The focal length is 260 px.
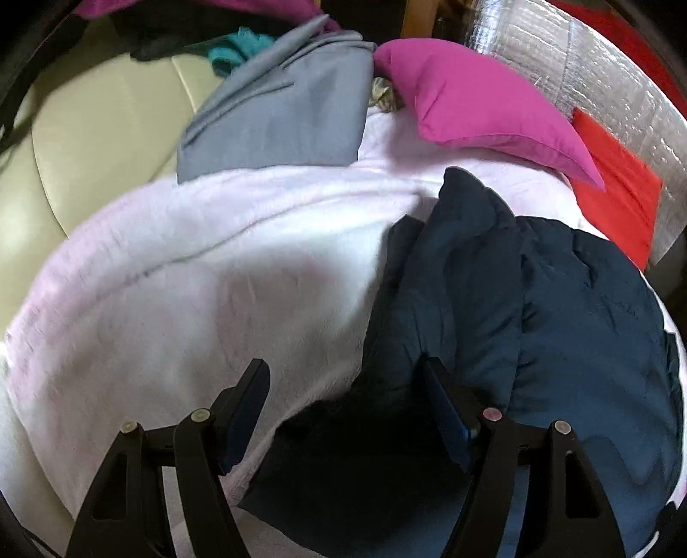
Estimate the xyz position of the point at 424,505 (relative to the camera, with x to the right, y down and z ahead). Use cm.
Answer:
(3.2, 8.3, 7.5)

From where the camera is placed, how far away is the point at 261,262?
20.2cm

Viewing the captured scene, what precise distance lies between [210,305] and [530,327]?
0.207m

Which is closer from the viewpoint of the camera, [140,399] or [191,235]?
[140,399]

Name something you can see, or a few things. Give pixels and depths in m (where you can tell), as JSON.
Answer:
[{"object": "cream seat", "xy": [103, 128]}, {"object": "blanket", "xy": [193, 265], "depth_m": 0.196}, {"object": "silver quilted headboard", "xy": [600, 77]}, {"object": "folded grey garment", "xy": [283, 112], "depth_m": 0.293}, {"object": "red pillow", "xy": [618, 197]}, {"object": "magenta pillow", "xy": [481, 99], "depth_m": 0.216}]

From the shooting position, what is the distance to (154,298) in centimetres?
17.2

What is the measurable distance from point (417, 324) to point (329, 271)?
96 millimetres

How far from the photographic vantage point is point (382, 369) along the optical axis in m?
0.115

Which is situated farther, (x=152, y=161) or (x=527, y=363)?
(x=152, y=161)

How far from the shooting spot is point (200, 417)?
69mm

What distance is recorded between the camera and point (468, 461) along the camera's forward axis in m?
0.061

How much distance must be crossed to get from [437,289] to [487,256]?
45mm

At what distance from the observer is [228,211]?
0.239 metres

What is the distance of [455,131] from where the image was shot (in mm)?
233

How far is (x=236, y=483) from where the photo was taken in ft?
0.347

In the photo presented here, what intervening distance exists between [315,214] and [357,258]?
0.065 m

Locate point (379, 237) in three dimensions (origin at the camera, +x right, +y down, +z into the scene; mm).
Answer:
(32, -50, 230)

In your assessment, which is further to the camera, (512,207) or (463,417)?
(512,207)
